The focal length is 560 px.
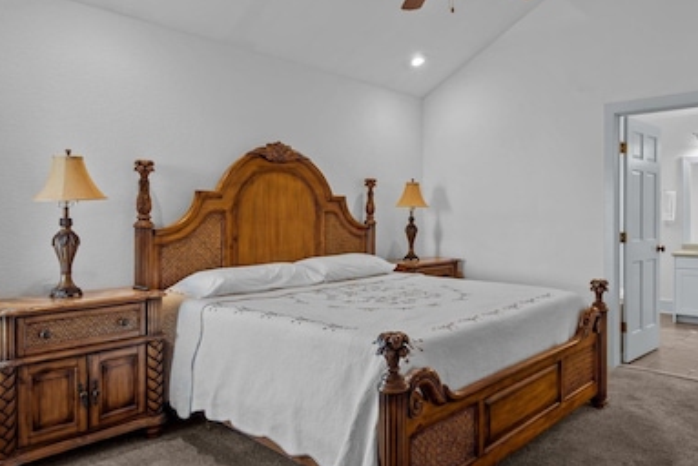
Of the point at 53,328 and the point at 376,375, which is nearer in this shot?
the point at 376,375

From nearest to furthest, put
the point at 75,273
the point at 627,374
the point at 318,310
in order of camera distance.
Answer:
the point at 318,310
the point at 75,273
the point at 627,374

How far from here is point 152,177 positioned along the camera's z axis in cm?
383

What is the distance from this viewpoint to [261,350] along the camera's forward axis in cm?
269

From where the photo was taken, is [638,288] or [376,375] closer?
[376,375]

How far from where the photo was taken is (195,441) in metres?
3.25

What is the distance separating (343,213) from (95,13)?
90.1 inches

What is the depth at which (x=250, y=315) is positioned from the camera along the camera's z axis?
287 centimetres

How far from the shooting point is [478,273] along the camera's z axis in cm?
531

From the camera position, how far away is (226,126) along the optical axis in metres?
4.19

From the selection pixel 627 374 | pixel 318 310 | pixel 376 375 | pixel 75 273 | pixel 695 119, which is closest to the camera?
pixel 376 375

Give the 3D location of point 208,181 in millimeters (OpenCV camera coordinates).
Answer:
(-973, -368, 4098)

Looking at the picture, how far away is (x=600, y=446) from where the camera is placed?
2.87 meters

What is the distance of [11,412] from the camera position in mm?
2802

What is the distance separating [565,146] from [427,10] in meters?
1.62

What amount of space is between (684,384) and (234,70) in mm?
4037

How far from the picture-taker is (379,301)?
3216 millimetres

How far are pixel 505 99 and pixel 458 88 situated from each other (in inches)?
22.5

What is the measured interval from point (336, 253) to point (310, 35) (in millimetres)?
1772

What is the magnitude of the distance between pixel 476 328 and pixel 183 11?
280 cm

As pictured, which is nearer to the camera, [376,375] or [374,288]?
[376,375]

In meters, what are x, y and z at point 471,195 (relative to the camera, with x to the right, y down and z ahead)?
(1.19, -0.36, 5.33)

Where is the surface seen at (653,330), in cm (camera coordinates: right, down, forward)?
(274, 88, 478)
